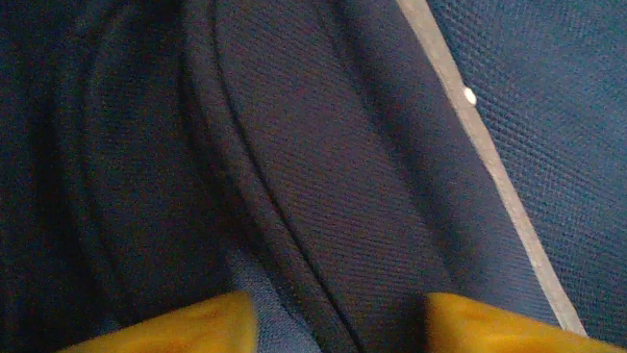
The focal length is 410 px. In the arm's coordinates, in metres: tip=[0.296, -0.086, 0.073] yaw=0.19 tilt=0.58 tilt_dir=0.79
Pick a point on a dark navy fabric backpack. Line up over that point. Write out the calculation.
Dark navy fabric backpack: at (304, 124)
Spot straight below the gripper: (337, 312)
Error right in the picture ≈ -0.007 m
Error up in the picture ≈ 0.043 m
Picture right, in the arm's axes = (cos(yaw), sin(yaw)) = (cos(0.19), sin(0.19)) = (0.982, 0.189)
Picture up, in the arm's axes = (-sin(yaw), cos(yaw)) = (-0.189, 0.982)
Move = error right × picture right + error up × picture up = -0.007 × (0.982, 0.189) + 0.043 × (-0.189, 0.982) = (-0.015, 0.041) m
Target = tip + move = (0.296, -0.086) + (-0.015, 0.041) = (0.281, -0.045) m
Distance to move = √((-0.015)² + 0.041²) = 0.044 m
Lined up already (within 0.02 m)? 0.044 ≥ 0.02, so no
